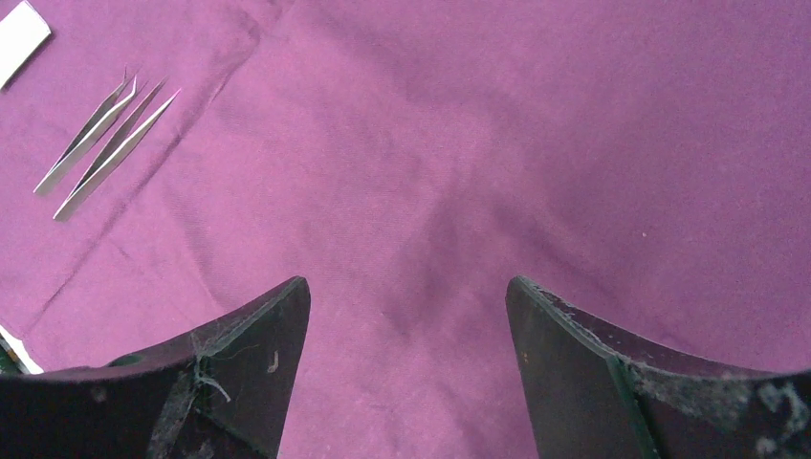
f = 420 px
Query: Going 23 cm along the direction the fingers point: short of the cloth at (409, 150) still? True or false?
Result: false
